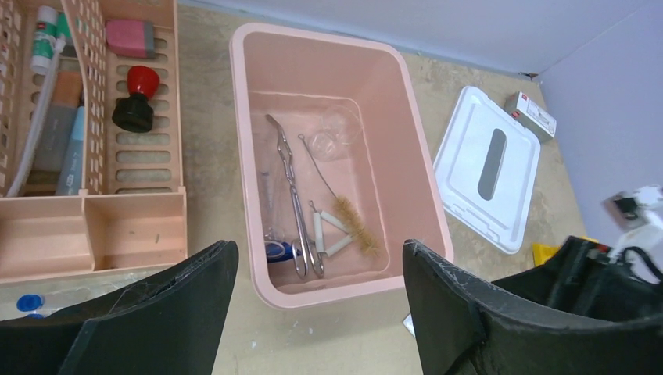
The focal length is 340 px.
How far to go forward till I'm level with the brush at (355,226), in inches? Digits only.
7.4

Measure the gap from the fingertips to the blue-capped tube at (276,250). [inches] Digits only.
9.9

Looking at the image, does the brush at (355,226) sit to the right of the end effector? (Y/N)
Y

